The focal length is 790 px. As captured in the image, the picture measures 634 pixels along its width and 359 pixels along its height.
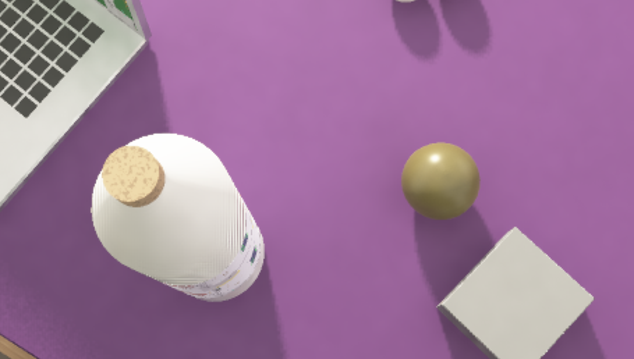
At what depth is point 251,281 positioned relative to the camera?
688mm

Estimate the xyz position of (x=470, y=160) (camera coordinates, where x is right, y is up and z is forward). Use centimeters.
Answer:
(12.8, 1.6, 66.6)

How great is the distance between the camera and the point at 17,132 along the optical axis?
0.723 m

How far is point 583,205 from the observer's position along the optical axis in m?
0.711

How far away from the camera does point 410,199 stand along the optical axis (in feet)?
2.208

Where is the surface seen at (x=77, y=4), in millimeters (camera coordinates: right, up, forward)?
(-232, 170, 751)

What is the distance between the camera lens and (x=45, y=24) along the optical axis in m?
0.746

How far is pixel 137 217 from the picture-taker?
42.9 cm

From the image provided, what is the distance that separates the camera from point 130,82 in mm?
744

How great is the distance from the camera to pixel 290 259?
0.705 m

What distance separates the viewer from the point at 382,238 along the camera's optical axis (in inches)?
27.85
